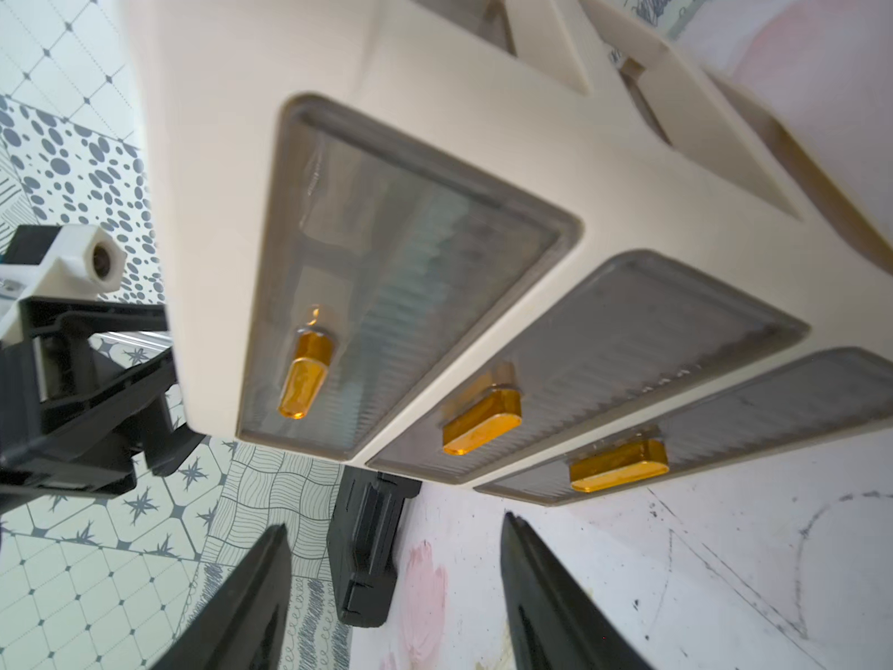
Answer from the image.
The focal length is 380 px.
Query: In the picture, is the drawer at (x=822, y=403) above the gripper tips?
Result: Yes.
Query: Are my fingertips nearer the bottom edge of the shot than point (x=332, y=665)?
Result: No.
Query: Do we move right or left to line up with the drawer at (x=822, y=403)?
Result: Right.
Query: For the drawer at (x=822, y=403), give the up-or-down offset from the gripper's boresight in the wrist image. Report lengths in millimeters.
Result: Up 11mm.
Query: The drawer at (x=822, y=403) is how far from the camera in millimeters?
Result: Around 125mm.
